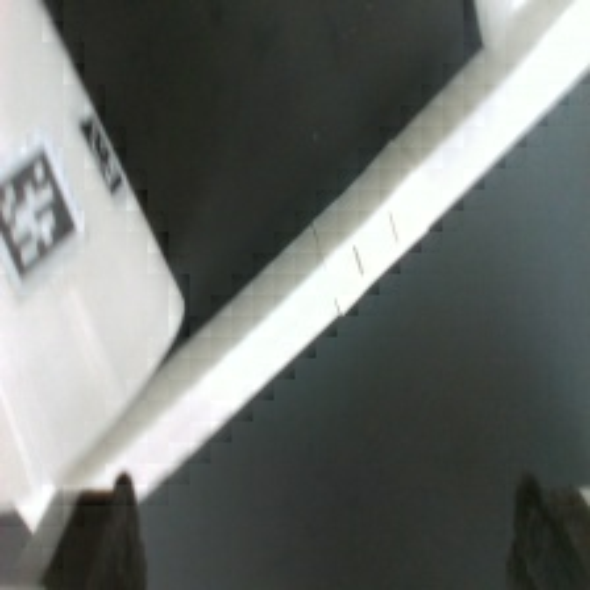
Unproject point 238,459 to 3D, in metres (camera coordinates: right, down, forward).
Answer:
(-0.039, 0.060, 0.264)

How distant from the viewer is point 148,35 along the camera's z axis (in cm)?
19.6

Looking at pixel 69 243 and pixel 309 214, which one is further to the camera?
pixel 309 214

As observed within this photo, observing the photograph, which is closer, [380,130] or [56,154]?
[56,154]

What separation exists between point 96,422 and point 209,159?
9.4 centimetres

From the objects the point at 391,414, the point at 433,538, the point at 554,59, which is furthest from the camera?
the point at 433,538

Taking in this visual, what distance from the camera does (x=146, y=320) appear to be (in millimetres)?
166

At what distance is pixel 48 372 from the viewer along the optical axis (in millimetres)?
146

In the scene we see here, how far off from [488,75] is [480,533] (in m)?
0.204

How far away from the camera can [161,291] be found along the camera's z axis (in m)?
0.177

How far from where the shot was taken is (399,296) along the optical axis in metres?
0.256

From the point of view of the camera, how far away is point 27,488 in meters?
0.151

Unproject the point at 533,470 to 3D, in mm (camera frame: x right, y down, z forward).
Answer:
(176, 76, 313)

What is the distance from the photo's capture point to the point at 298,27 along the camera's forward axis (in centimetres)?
20.7

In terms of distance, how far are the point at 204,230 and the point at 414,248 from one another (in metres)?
0.123

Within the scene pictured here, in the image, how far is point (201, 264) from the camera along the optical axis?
0.227 meters

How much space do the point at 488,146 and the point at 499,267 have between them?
7.2 cm
